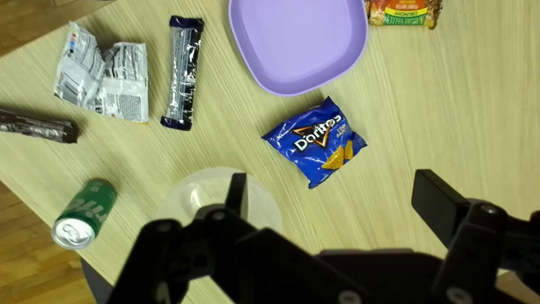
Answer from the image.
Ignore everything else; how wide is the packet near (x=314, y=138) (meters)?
About 0.109 m, judging by the image.
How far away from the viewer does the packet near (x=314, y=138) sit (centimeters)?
Estimated at 48.3 cm.
